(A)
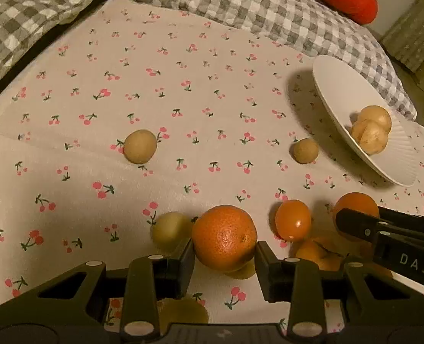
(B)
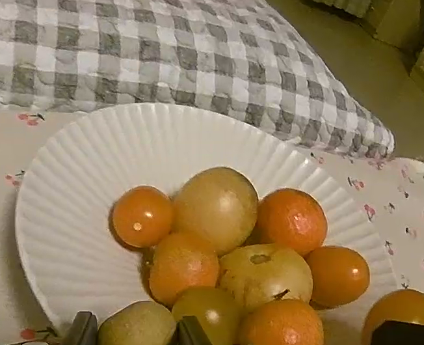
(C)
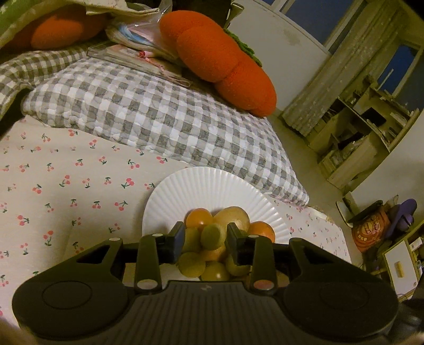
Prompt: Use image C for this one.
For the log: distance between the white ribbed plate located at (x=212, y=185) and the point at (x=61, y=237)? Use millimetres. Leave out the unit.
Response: 204

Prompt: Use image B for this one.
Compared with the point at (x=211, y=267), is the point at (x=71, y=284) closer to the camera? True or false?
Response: True.

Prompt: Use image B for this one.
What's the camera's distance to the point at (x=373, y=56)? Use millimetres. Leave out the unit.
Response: 2026

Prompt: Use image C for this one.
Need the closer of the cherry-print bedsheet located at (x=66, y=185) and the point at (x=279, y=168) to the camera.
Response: cherry-print bedsheet located at (x=66, y=185)

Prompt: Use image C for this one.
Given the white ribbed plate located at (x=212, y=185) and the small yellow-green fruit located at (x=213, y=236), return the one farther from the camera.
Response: white ribbed plate

